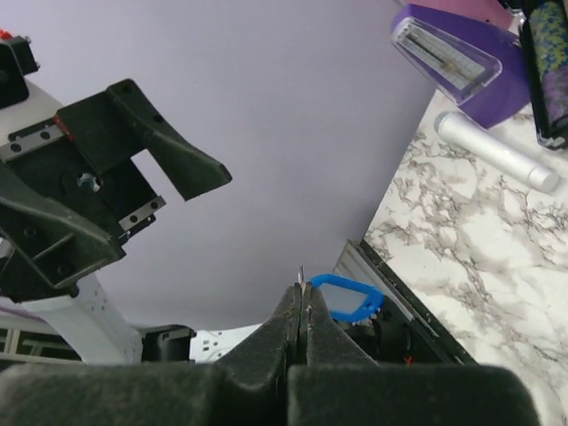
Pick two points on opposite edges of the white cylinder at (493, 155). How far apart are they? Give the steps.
Actual size ≈ 3.2 cm
Edges: (489, 163), (502, 142)
Apparent size = sqrt((502 - 489)^2 + (163 - 142)^2) = 25 px
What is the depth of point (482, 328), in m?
0.512
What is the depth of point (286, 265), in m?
0.850
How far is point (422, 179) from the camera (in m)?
0.696
